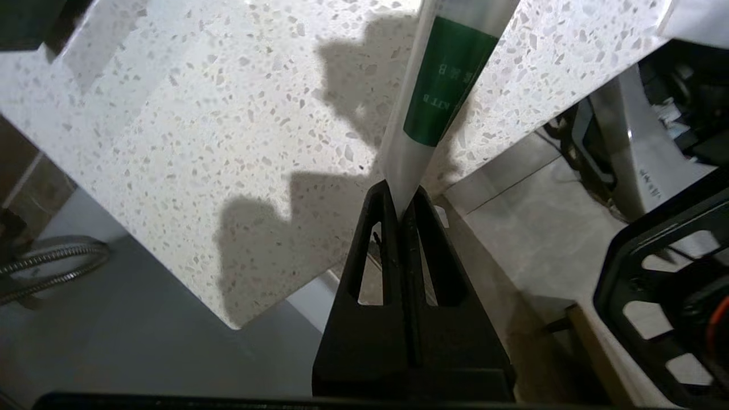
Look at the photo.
**Is the counter at (x=199, y=142) or pixel (x=565, y=272) the nearer one?
A. the counter at (x=199, y=142) B. pixel (x=565, y=272)**
A

**Not the pixel distance, the real one: how far is pixel (x=682, y=165) from pixel (x=537, y=109)?
A. 82.5 cm B. 161.0 cm C. 42.3 cm D. 314.2 cm**
A

**Would you say pixel (x=537, y=109) is behind pixel (x=682, y=165), depth-wise, from the camera's view?
A. No B. Yes**
A

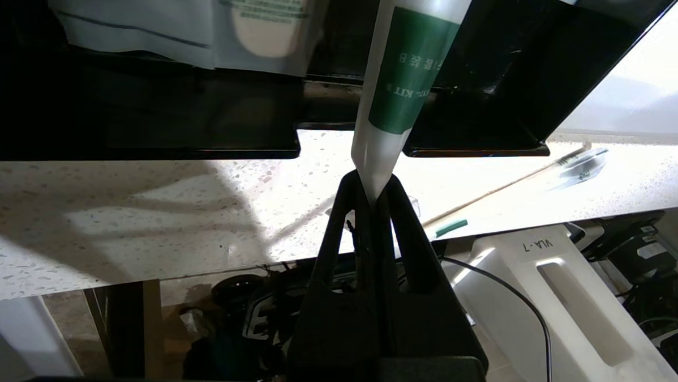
**Is pixel (x=420, y=133) or pixel (x=587, y=155) the nearer one?
A. pixel (x=420, y=133) B. pixel (x=587, y=155)**
A

**Not the pixel distance, the real one: how far is pixel (x=91, y=230) from pixel (x=429, y=128)?
A. 12.0 cm B. 40.7 cm C. 18.0 cm D. 27.1 cm**
C

**Would you say pixel (x=454, y=185) is behind pixel (x=560, y=266), depth-wise, from the camera's view?
A. No B. Yes**
A

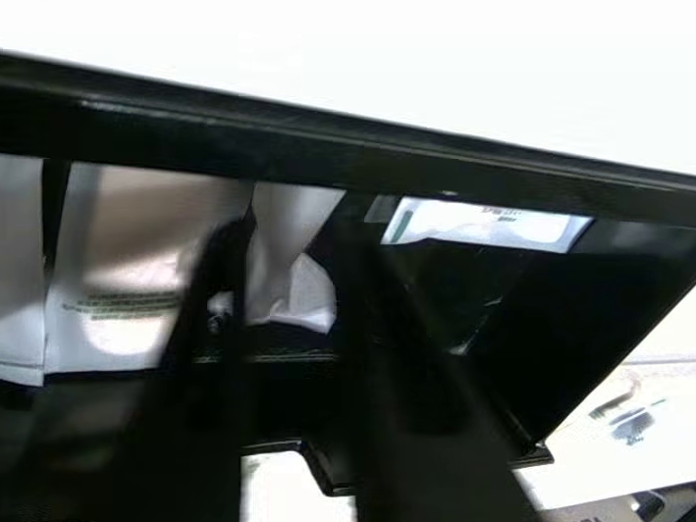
**Is pixel (x=28, y=513) or pixel (x=473, y=316) the nearer one?
A. pixel (x=473, y=316) B. pixel (x=28, y=513)**
B

**Not the pixel distance, the real one: how far is pixel (x=28, y=513) from pixel (x=85, y=223)?
A. 13.0 cm B. 6.0 cm C. 2.8 cm**
B

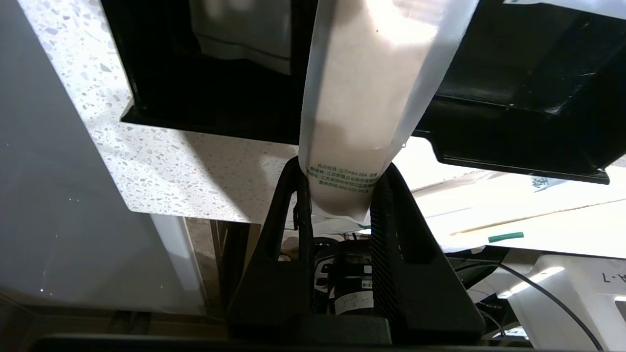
**Is pixel (x=506, y=128) or the packet at (x=367, y=98) the nearer one?
A. pixel (x=506, y=128) B. the packet at (x=367, y=98)**
B

**Not the pixel distance, the real one: how far is pixel (x=506, y=128) from pixel (x=496, y=234)?
A. 8.0 cm B. 16.4 cm**
B

